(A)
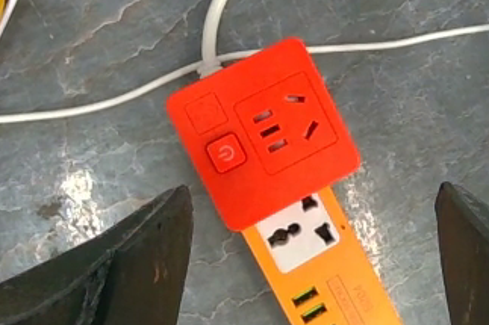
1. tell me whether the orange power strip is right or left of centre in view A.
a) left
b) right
b)
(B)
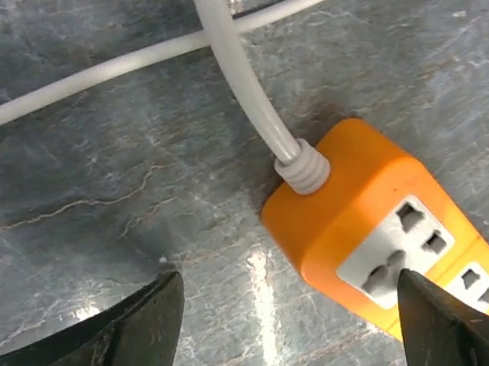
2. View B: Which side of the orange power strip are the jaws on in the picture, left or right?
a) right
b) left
b)
